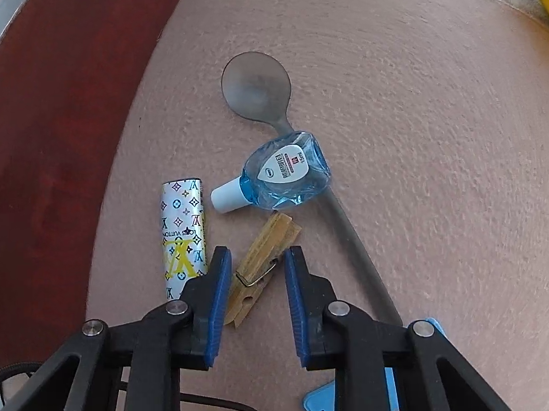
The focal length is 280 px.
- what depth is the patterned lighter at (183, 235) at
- Approximately 5.2 inches.
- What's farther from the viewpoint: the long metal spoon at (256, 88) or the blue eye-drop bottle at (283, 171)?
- The long metal spoon is more distant.
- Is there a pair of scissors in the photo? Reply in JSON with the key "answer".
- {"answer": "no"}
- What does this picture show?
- A black gripper with blue finger pads reaches toward a wooden clothespin on a brownish surface, near a patterned lighter, a small blue bottle with a light cap and a long metal spoon.
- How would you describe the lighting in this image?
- Soft, even light
